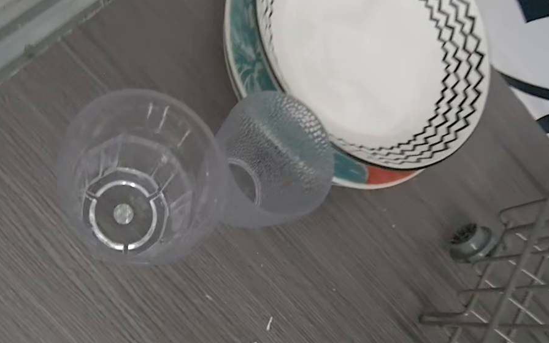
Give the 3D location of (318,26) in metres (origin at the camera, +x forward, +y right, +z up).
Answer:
(0.368, 0.031, 0.107)

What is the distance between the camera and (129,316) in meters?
0.251

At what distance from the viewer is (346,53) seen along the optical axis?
375 mm

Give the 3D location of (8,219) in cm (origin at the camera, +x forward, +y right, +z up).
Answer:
(23.4, -16.8, -2.7)

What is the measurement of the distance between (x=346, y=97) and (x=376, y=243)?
115 mm

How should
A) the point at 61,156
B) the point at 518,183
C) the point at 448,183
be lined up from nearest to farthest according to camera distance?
the point at 61,156 < the point at 448,183 < the point at 518,183

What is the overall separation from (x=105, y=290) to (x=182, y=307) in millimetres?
54

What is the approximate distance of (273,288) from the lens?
307mm

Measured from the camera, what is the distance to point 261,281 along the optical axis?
304mm

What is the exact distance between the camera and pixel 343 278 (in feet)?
1.113

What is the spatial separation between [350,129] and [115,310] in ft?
0.731

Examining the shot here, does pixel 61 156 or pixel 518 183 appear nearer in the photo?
pixel 61 156

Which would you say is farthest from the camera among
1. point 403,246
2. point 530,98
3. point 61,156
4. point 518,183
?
point 530,98

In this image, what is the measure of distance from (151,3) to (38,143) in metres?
0.141

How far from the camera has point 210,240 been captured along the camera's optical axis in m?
0.294

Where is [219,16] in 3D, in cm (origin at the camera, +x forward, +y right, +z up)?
(35.8, -4.9, 11.8)

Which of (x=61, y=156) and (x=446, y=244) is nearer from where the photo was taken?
(x=61, y=156)

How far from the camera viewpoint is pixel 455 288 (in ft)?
1.287

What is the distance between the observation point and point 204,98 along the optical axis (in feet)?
1.078

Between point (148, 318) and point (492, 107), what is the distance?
407 mm

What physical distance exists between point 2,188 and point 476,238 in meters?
0.373

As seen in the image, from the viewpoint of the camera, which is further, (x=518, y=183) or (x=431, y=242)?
(x=518, y=183)

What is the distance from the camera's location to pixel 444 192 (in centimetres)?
41.9
